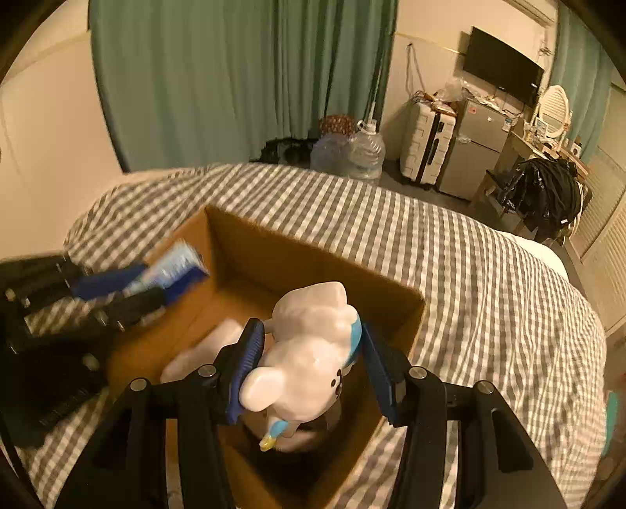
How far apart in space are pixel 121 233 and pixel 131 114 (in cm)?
69.2

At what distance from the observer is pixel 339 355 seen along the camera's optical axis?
9.4 centimetres

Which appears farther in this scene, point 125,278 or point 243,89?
point 243,89

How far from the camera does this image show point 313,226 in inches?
13.82

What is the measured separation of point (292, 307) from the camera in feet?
0.35

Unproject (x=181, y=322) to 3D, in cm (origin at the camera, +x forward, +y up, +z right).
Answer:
(24.0, -6.6, -15.0)

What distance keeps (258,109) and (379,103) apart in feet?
3.17

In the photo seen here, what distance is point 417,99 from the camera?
1361 mm

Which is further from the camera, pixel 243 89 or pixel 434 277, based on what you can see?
pixel 243 89

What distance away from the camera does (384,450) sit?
17.6 cm

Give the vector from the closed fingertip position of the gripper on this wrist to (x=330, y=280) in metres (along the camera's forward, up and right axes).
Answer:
(0.074, 0.022, 0.014)

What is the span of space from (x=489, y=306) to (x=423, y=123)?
1472 mm

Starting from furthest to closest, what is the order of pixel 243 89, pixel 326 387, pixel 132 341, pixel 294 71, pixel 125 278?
pixel 294 71
pixel 243 89
pixel 132 341
pixel 125 278
pixel 326 387

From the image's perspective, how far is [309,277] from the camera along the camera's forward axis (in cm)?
21.6

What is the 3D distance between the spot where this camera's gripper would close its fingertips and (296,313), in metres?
0.03

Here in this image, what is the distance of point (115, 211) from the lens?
0.26 meters

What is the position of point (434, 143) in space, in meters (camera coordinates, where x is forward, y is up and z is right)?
(1.339, 0.816, 0.823)

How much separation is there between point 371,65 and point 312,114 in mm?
717

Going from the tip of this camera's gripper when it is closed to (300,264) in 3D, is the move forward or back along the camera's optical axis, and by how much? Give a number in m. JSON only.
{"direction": "forward", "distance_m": 0.080}

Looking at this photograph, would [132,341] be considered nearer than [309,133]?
Yes

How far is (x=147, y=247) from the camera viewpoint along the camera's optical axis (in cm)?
27.3

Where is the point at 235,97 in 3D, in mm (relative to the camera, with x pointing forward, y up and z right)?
(1160, 1008, -470)

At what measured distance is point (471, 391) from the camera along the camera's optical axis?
0.214 ft

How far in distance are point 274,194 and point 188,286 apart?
0.27 m

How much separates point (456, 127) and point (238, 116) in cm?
146.7

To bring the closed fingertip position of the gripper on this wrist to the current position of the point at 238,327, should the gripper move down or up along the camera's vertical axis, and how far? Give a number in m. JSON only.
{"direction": "down", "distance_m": 0.026}

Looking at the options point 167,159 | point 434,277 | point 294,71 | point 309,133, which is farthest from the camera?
point 309,133
